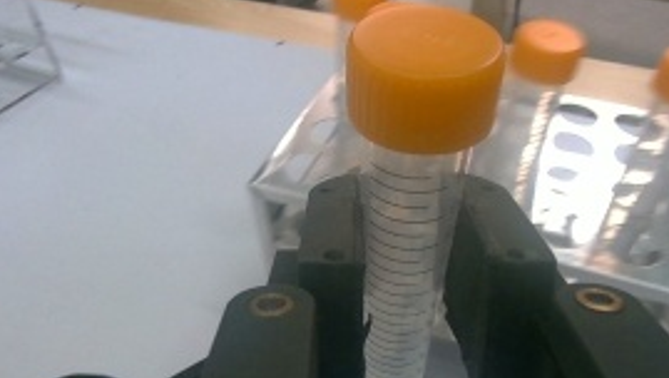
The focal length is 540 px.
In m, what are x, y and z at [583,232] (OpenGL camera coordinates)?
(0.083, -0.014, -0.174)

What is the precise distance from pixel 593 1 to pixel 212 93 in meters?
2.147

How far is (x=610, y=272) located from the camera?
0.162m

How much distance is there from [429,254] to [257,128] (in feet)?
0.934

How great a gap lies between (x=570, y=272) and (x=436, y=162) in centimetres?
12.2

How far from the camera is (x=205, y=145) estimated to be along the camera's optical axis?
34.1 cm

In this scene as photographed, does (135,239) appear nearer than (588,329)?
No

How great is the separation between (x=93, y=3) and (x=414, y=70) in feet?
1.882

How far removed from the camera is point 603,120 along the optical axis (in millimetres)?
220

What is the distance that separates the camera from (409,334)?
0.309 feet

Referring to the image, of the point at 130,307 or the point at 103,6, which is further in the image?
the point at 103,6

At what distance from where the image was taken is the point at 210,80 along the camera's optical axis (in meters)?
0.397

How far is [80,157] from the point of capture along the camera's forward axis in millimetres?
337

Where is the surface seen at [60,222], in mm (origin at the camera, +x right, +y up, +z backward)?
(-145, -18, -295)

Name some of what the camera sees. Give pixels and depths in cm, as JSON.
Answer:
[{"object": "orange-capped tube", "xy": [411, 195], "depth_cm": 7.0}]

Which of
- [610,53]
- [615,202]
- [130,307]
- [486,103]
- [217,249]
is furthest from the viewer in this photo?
[610,53]

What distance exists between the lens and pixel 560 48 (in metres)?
0.156

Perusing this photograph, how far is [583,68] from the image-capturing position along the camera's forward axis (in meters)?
0.431
